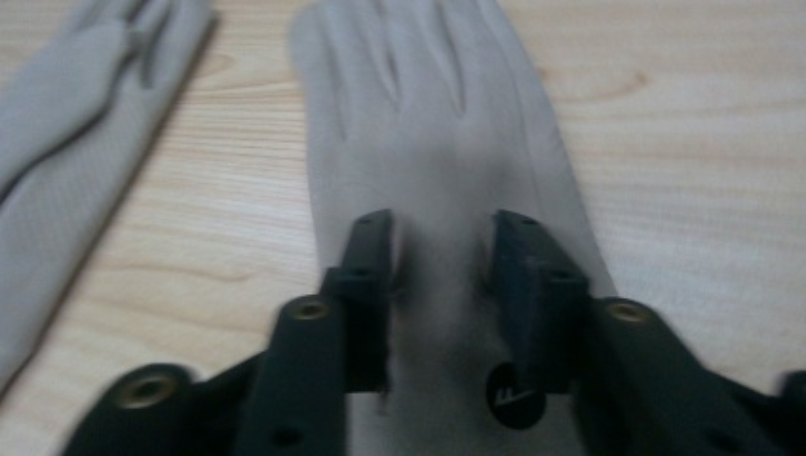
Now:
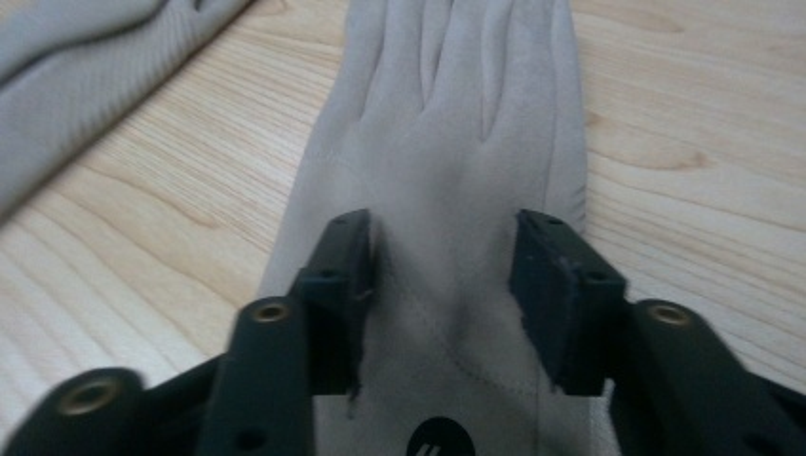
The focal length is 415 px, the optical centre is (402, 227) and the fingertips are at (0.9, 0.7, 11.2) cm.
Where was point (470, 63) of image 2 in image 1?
[423, 58]
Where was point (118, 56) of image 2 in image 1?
[88, 155]
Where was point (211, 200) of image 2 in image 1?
[232, 256]
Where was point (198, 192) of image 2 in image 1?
[216, 253]
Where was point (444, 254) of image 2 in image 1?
[463, 229]
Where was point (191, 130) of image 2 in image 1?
[185, 200]
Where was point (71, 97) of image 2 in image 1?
[60, 208]
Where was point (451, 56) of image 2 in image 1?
[404, 57]
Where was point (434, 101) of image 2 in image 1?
[405, 99]
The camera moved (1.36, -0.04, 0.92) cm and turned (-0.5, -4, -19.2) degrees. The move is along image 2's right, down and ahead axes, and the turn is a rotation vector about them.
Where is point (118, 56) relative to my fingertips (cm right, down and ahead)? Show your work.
Same point in image 1: (88, 155)
Lens distortion: small
Corrected for the turn = (88, 155) rotated by (0.5, 4, 19.2) degrees = (169, 64)
Parallax in x = 169 - 118 = 51 px
Pixels from centre = 169 - 402 = -233 px
Depth = (focal length × move right - pixels from centre × move ahead) / parallax = (415 × 1.36 - (-233) × 0.92) / 51 = (564.4 - (-214.36)) / 51 = 778.76 / 51 = 15.3 cm
Right of the camera ≈ -10.6 cm
Down from the camera ≈ -6.4 cm
From the fingertips = (right, down, depth) - fingertips = (-10.6, -6.4, 15.3) - (0.9, 0.7, 11.2) = (-11.5, -7.1, 4.1) cm
Between the fingers? no
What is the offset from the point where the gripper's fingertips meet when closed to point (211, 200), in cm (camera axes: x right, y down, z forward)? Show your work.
Same point in image 1: (232, 256)
Lens distortion: small
Corrected for the turn = (232, 256) rotated by (0.5, 4, 19.2) degrees = (265, 200)
Parallax in x = 265 - 211 = 54 px
Pixels from centre = 265 - 402 = -137 px
Depth = (focal length × move right - pixels from centre × move ahead) / parallax = (415 × 1.36 - (-137) × 0.92) / 54 = (564.4 - (-126.04)) / 54 = 690.44 / 54 = 12.8 cm
Right of the camera = (x - centre x) × depth / focal length = (211 - 402) × 12.8 / 415 = -5.9 cm
Down from the camera = (y - centre y) × depth / focal length = (200 - 227) × 12.8 / 415 = -0.8 cm
From the fingertips = (right, down, depth) - fingertips = (-5.9, -0.8, 12.8) - (0.9, 0.7, 11.2) = (-6.8, -1.5, 1.6) cm
Between the fingers? no
